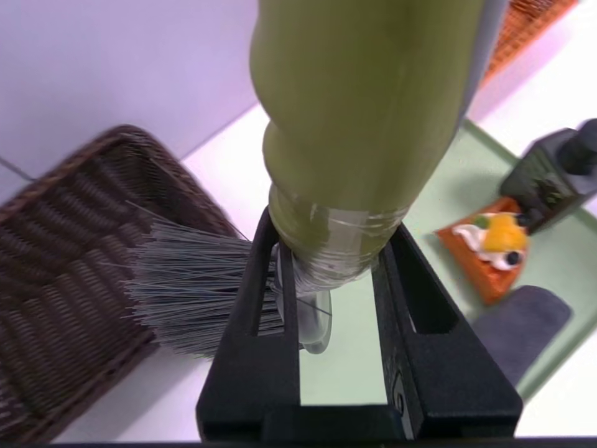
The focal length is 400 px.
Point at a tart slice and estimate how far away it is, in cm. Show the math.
Location: (486, 241)
Edge pixels: (473, 215), (517, 277)
Span in the image = √((517 - 473)² + (277 - 215)²) = 76 px
Actual span ≈ 6.8 cm
Distance = focal length · actual span / span in the image = 400 · 6.8 / 76 = 35.8 cm
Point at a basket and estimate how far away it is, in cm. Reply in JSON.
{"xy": [22, 344], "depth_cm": 41.7}
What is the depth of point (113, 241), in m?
0.453
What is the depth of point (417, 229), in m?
0.430
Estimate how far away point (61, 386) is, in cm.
39.8
